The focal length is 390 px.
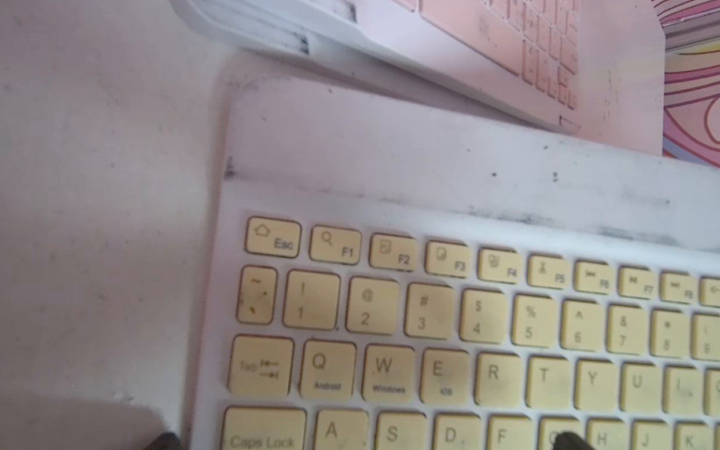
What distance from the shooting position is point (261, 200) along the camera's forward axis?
10.3 centimetres

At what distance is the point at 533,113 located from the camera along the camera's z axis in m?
0.208

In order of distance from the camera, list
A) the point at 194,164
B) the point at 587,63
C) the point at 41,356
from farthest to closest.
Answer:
the point at 587,63 → the point at 194,164 → the point at 41,356

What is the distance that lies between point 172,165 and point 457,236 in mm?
80

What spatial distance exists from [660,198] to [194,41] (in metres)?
0.152

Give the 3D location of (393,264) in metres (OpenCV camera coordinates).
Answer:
(0.010, 0.011, 0.110)

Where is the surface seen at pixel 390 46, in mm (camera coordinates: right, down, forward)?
(10, -54, 126)

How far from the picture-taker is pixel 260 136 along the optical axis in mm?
104

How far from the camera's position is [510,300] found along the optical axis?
0.118m

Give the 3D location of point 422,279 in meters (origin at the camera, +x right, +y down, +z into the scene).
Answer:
(0.018, 0.015, 0.112)

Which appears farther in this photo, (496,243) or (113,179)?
(496,243)

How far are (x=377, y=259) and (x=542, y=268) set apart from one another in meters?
0.054

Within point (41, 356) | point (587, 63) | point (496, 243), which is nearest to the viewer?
point (41, 356)

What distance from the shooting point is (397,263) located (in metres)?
0.111

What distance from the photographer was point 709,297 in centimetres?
13.3

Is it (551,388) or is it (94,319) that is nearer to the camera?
(94,319)

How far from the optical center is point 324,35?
12.0 centimetres

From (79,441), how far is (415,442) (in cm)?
8.1

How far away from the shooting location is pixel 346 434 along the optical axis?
102 millimetres

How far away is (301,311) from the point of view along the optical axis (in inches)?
4.02

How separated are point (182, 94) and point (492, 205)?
91 mm

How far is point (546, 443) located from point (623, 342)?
40mm

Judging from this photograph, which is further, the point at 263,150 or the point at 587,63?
the point at 587,63
